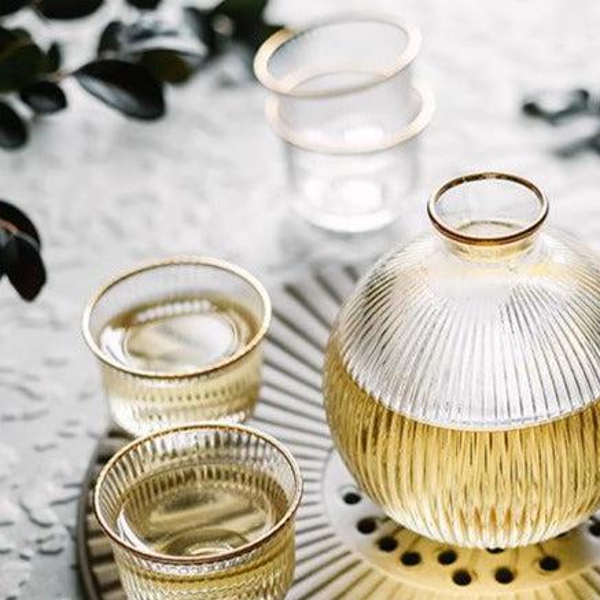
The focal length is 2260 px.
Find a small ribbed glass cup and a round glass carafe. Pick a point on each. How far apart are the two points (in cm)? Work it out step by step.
Small ribbed glass cup: pixel (201, 527), depth ~ 71.8 cm
Round glass carafe: pixel (492, 374), depth ~ 67.2 cm
Offset in the image plane ~ 10.3 cm
Depth offset = 71.8 - 67.2 = 4.6 cm
Total distance = sqrt(offset in the image plane**2 + depth offset**2) = sqrt(10.3**2 + 4.6**2) = 11.3 cm
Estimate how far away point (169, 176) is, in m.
0.925
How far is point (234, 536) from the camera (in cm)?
71.5
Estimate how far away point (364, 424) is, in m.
0.689
